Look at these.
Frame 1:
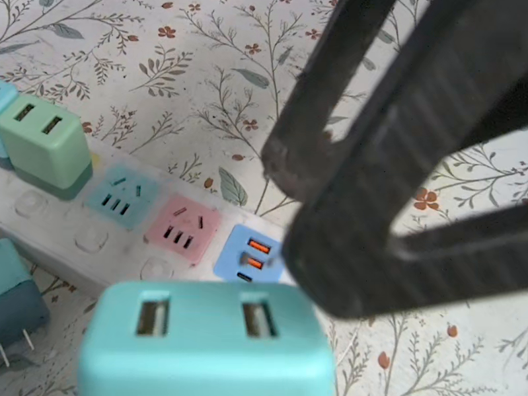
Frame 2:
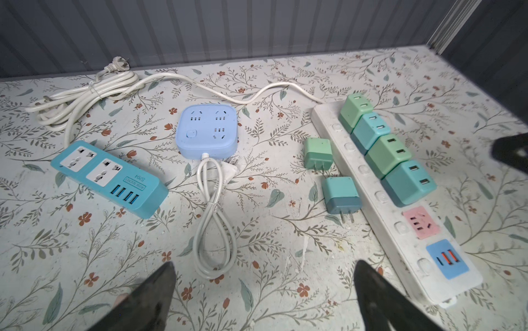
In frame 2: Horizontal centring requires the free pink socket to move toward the left.
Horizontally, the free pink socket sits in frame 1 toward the left.
